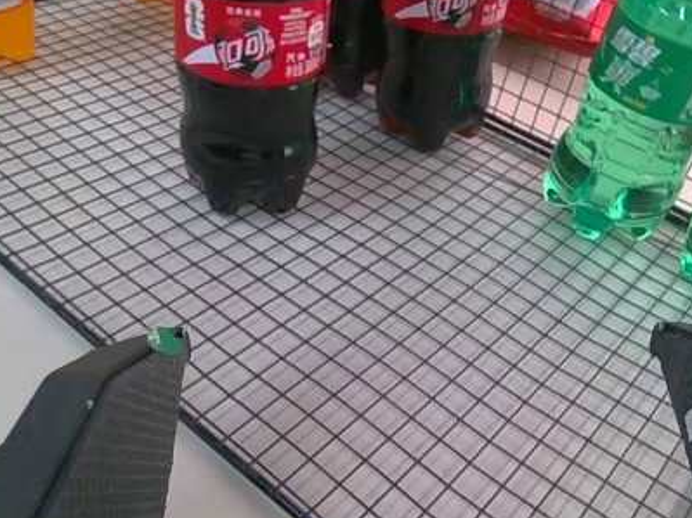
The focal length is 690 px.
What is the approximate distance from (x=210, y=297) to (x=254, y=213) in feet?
0.197

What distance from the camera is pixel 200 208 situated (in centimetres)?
32.1

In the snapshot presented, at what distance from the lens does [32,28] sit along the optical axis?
0.405 m

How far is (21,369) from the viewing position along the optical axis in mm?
237

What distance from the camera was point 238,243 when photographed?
0.306m

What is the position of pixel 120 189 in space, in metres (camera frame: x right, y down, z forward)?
(-0.105, -0.032, 0.325)

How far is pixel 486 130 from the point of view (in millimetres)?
410

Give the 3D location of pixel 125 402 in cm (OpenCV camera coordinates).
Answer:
(-2.5, 1.7, 7.8)

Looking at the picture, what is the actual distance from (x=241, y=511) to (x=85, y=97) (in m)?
0.272

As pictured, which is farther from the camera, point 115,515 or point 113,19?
point 113,19

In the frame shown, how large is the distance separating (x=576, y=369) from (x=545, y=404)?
0.026 metres

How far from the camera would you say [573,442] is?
0.243 m

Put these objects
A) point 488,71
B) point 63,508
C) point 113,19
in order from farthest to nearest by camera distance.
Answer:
point 113,19 > point 488,71 > point 63,508

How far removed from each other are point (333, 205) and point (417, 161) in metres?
0.066

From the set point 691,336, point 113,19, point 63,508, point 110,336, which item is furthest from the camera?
point 113,19

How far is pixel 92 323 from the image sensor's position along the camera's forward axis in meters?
0.257

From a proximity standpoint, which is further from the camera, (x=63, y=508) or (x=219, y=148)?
(x=219, y=148)

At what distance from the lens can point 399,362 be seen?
261 millimetres

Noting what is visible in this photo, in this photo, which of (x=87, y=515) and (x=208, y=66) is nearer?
(x=87, y=515)

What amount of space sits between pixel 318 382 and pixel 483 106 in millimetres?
201

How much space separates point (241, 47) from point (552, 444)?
0.611 feet

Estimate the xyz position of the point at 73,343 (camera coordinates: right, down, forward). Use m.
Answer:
(-0.099, 0.031, 0.248)

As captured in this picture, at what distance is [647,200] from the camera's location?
30.9cm
